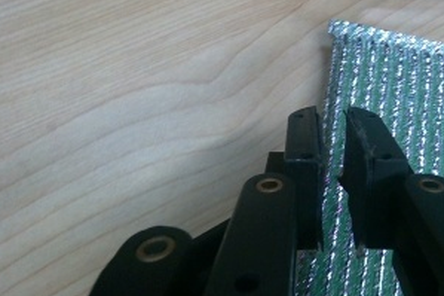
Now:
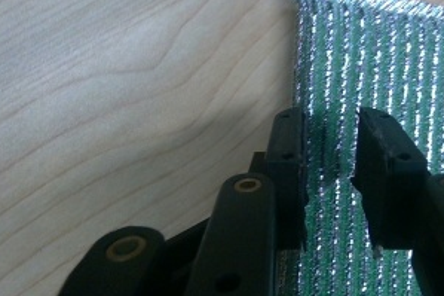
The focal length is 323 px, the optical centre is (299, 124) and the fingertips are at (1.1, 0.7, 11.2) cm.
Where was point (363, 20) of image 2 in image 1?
[387, 52]
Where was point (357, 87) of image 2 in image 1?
[379, 105]
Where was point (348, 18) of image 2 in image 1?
[374, 50]
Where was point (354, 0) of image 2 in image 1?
[381, 37]
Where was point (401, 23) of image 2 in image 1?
[423, 57]
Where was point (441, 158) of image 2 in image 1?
out of view
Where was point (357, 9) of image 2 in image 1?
[383, 44]
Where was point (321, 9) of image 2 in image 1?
[351, 41]
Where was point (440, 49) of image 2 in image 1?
out of view
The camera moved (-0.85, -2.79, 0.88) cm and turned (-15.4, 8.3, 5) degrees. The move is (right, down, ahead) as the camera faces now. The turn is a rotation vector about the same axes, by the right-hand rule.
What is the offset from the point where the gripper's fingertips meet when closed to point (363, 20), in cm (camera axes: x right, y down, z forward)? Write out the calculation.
In image 1: (387, 52)
Lens distortion: small
With the camera's turn undone = (387, 52) rotated by (15.4, -8.3, -5) degrees = (334, -50)
Disparity in y = -50 - 20 = -70 px
Pixels from centre = -50 - 124 = -174 px
Depth = (focal length × move down - pixels from centre × move ahead) / disparity = (323 × (-2.79) - (-174) × 0.88) / (-70) = (-901.17 - (-153.12)) / (-70) = -748.05 / (-70) = 10.7 cm
Right of the camera = (x - centre x) × depth / focal length = (363 - 299) × 10.7 / 323 = 2.1 cm
Down from the camera = (y - centre y) × depth / focal length = (20 - 124) × 10.7 / 323 = -3.4 cm
Offset = (right, down, depth) - fingertips = (2.1, -3.4, 10.7) - (1.1, 0.7, 11.2) = (1.0, -4.1, -0.5) cm
Would closing now pinch that exact spot? no
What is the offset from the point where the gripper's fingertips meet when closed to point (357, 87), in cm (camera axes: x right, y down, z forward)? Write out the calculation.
In image 1: (379, 105)
Lens distortion: small
With the camera's turn undone = (379, 105) rotated by (15.4, -8.3, -5) degrees = (328, 11)
Disparity in y = 11 - 87 = -76 px
Pixels from centre = 11 - 124 = -113 px
Depth = (focal length × move down - pixels from centre × move ahead) / disparity = (323 × (-2.79) - (-113) × 0.88) / (-76) = (-901.17 - (-99.44)) / (-76) = -801.73 / (-76) = 10.5 cm
Right of the camera = (x - centre x) × depth / focal length = (357 - 299) × 10.5 / 323 = 1.9 cm
Down from the camera = (y - centre y) × depth / focal length = (87 - 124) × 10.5 / 323 = -1.2 cm
Offset = (right, down, depth) - fingertips = (1.9, -1.2, 10.5) - (1.1, 0.7, 11.2) = (0.8, -1.9, -0.7) cm
Would closing now pinch that exact spot? no
